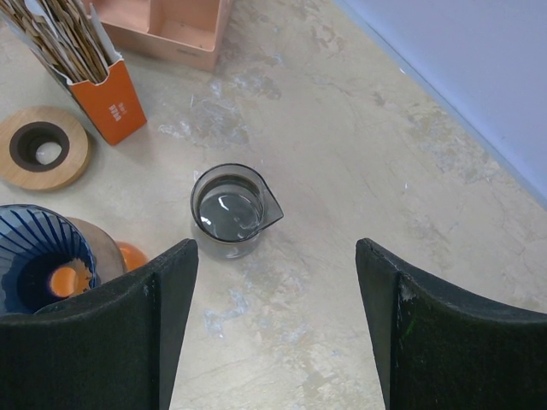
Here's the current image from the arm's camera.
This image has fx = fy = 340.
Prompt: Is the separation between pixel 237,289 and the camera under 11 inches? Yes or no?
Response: No.

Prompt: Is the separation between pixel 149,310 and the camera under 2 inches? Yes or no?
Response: No.

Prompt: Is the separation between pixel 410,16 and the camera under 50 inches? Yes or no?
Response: Yes.

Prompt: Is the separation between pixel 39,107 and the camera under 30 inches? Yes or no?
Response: Yes.

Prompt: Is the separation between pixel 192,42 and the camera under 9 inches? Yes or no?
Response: No.

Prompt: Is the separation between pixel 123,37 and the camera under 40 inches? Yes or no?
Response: Yes.

